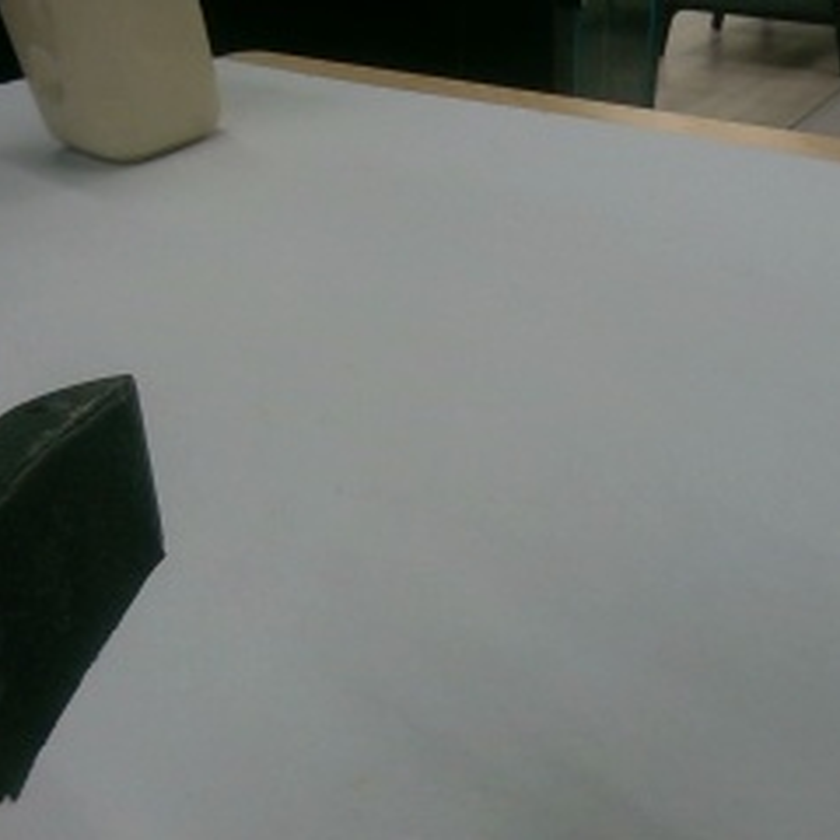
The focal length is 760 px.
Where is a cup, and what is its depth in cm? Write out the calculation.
Position in the image: (113, 68)
Endpoints: (29, 82), (215, 82)
Size in the image = 215 - 29 = 186 px
Actual size ~ 9.5 cm
Depth = focal length * actual size / size in the image = 760 * 9.5 / 186 = 38.8 cm
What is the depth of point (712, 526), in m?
0.186
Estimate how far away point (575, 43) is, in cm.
162.2
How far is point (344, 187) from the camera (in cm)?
37.8
